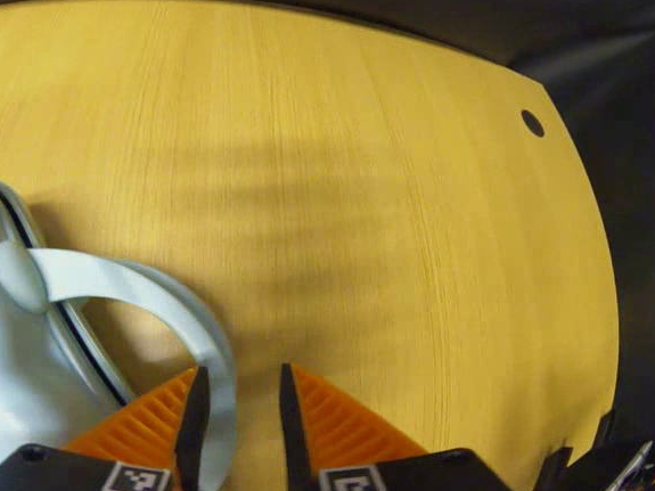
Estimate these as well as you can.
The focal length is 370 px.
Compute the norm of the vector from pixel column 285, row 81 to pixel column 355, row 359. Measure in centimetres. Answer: 30.8 cm
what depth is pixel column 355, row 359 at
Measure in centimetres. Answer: 28.6 cm
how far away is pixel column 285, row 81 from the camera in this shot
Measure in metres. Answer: 0.339 m
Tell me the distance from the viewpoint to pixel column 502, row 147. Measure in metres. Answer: 0.448 m
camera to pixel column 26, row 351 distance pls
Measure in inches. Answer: 4.3 in
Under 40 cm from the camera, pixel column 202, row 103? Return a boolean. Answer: True
